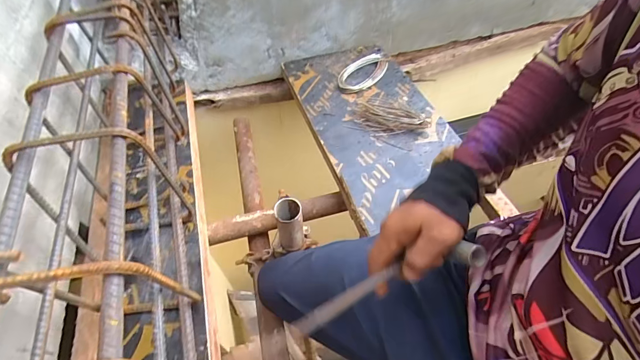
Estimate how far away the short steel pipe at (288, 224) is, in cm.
62.4
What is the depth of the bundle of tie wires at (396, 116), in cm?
79.4
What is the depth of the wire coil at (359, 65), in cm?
90.4
